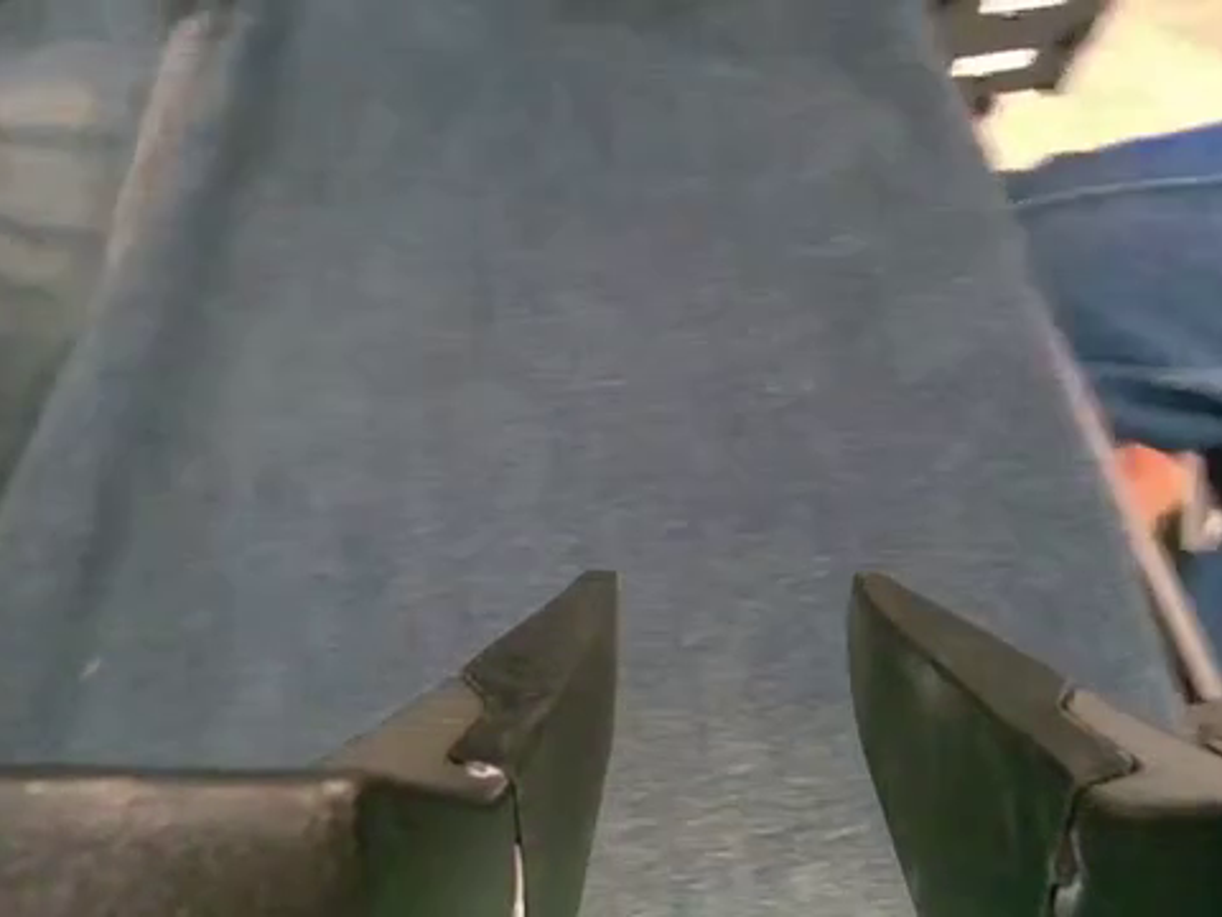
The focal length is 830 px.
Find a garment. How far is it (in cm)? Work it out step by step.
Pixel: (566, 304)
Edge pixels: (21, 458), (1098, 458)
Apparent span = 1098 - 21 = 1077 px
True span ≈ 23.2 cm
Distance from the camera = focal length × true span / apparent span = 830 × 23.2 / 1077 = 17.9 cm
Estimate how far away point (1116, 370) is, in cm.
46.2
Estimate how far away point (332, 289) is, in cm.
20.3
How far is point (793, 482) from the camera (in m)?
0.173
